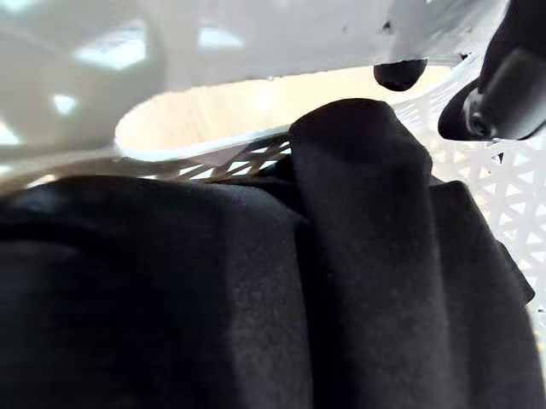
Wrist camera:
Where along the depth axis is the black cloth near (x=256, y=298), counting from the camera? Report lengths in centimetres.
Estimated at 7.2 centimetres.
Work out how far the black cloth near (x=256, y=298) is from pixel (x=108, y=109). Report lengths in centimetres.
About 6.1 centimetres apart.
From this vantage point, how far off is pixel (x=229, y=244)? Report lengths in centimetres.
The camera is 7.3 centimetres from pixel (x=229, y=244).
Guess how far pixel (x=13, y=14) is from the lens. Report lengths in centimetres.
Estimated at 2.3 centimetres.
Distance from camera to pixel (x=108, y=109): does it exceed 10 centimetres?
no
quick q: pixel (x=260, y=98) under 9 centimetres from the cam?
yes
